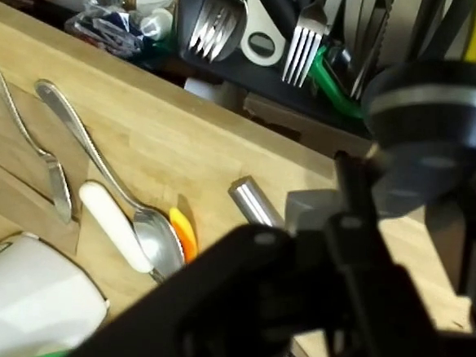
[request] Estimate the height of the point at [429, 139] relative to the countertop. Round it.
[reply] 0.22 meters
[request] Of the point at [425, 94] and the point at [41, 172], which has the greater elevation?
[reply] The point at [425, 94]
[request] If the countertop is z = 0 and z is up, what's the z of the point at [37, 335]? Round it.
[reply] 0.09 meters
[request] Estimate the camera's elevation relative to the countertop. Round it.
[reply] 0.33 meters
